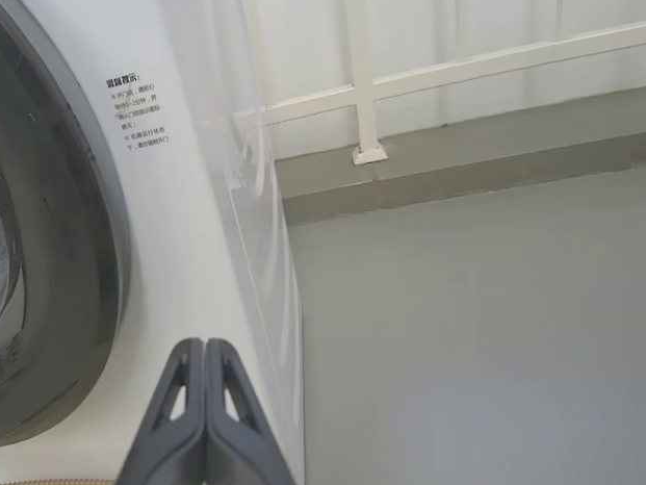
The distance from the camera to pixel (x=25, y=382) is 35.1 cm.
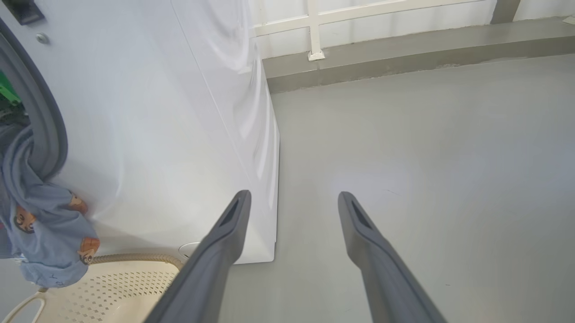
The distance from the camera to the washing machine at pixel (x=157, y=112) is 18.6 cm.
